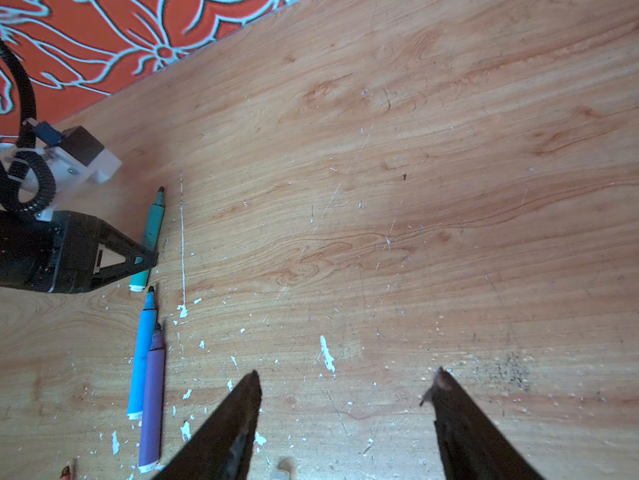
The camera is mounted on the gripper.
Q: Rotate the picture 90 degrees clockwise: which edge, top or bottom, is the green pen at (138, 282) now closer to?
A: top
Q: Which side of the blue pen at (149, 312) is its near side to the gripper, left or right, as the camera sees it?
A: right
